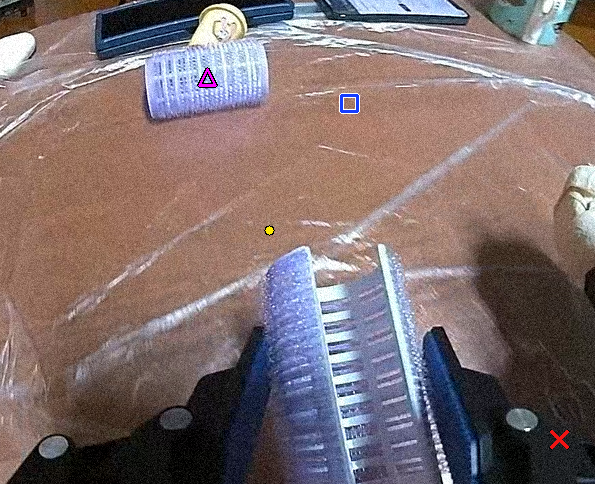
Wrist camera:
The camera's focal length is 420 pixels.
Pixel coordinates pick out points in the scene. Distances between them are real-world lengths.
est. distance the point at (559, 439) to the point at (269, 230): 15.4 centimeters
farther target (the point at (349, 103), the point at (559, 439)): the point at (349, 103)
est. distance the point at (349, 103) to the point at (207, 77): 9.0 centimeters
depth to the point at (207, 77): 22.2 centimeters
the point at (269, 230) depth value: 19.7 centimeters
